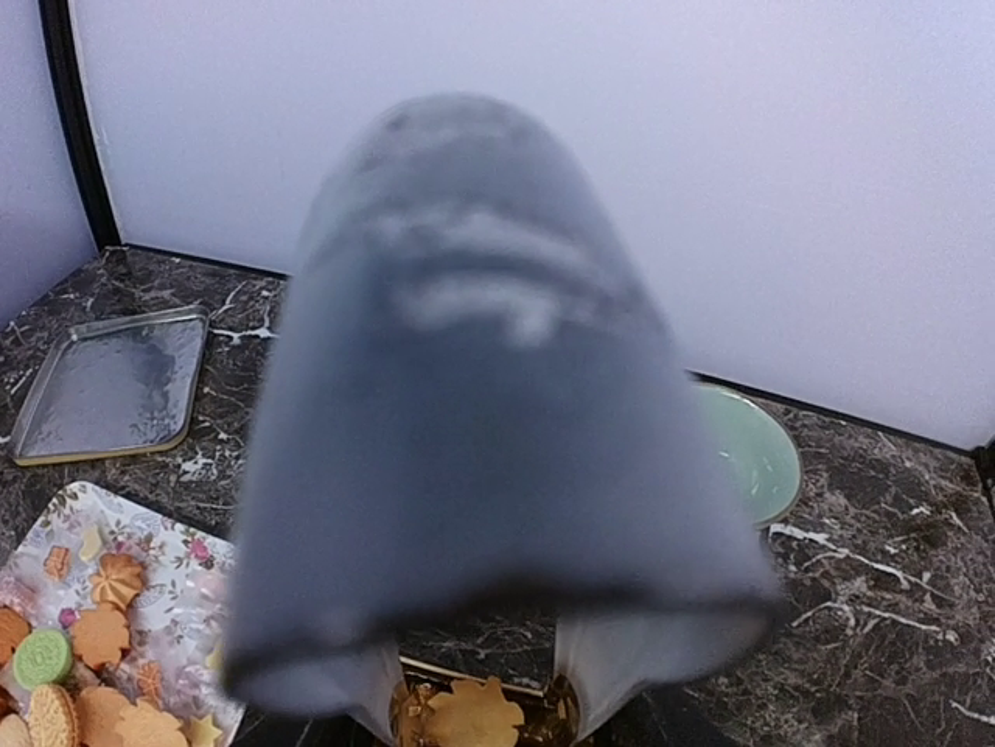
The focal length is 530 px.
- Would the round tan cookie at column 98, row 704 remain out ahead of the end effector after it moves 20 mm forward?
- yes
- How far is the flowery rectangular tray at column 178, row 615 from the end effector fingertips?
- 265 mm
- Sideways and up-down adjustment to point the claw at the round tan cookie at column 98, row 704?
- 207 mm left, 157 mm down
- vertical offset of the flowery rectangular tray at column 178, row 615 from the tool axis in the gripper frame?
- 155 mm down
